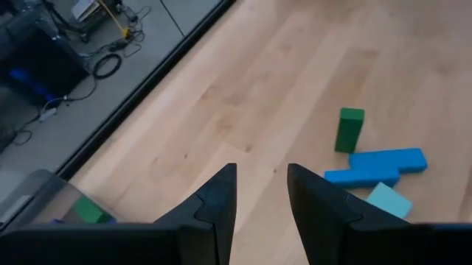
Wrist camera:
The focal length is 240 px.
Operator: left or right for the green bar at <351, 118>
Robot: right
